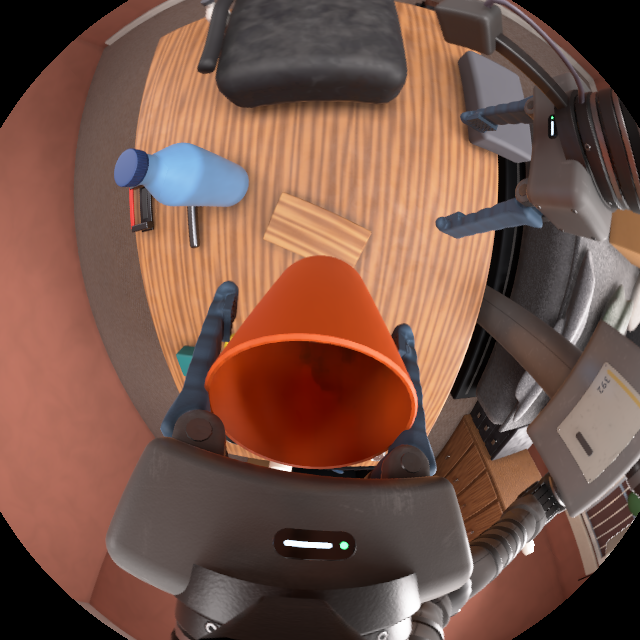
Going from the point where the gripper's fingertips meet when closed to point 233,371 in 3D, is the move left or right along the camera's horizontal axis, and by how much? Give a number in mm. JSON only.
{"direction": "left", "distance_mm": 43}

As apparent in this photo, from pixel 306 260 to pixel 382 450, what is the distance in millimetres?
138

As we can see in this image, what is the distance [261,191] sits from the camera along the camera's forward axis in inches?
17.59

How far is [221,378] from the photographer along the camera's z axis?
96mm

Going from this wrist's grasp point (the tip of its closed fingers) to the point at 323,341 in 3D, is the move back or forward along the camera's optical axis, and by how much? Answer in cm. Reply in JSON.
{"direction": "back", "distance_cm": 11.1}

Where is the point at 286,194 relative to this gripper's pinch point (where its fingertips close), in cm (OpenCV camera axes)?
(-7.0, -27.4, 25.9)

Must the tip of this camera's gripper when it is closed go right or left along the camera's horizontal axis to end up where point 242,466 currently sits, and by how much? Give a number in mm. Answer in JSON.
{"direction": "left", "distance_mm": 17}

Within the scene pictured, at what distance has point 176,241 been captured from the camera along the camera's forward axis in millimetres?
501

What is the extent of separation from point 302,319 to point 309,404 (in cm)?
9.5

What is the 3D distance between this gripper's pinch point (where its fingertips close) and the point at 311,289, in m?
0.08

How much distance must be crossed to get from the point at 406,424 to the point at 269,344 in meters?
0.12

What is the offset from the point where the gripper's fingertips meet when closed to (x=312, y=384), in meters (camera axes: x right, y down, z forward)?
(-0.002, 0.050, -0.011)

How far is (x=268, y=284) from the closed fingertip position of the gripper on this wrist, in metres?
0.40

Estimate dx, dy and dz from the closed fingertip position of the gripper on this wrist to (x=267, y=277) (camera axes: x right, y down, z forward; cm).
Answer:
(-12.6, -10.4, 36.1)

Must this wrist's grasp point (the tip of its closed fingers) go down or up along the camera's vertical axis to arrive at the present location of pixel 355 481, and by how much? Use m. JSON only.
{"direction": "down", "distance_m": 0.046}

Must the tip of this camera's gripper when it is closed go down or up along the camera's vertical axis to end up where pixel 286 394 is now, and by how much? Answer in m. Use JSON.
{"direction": "down", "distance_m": 0.053}

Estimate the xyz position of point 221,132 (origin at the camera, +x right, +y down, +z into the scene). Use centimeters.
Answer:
(-24.0, -45.8, 37.5)

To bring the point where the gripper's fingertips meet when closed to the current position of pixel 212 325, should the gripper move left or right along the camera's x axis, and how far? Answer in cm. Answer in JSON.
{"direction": "left", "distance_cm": 5.7}

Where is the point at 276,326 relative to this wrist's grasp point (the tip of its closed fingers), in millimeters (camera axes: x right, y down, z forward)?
(-11, 3, -105)

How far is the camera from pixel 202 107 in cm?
33.5
